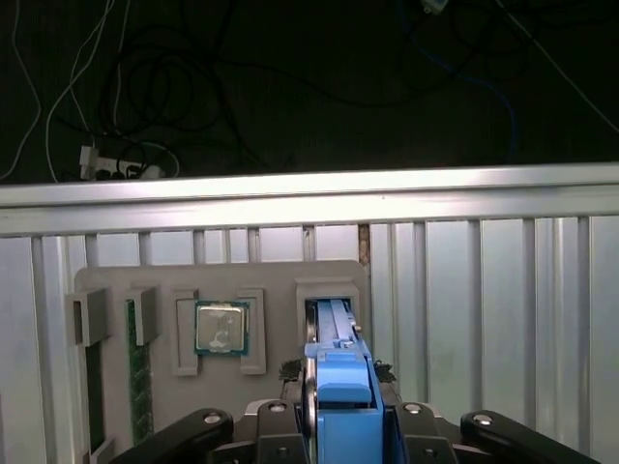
the on-screen vertical direction for getting the disk to the grey fixture plate located at 280,275 is up
Left/right direction to push the disk to the processor chip: left.
Seen from the camera, the offset of the grey fixture plate located at 280,275 from the processor chip located at 221,328 is 39 millimetres right, 34 millimetres up and 12 millimetres forward.
the depth move for the processor chip to reach the disk, relative to the camera, is closer
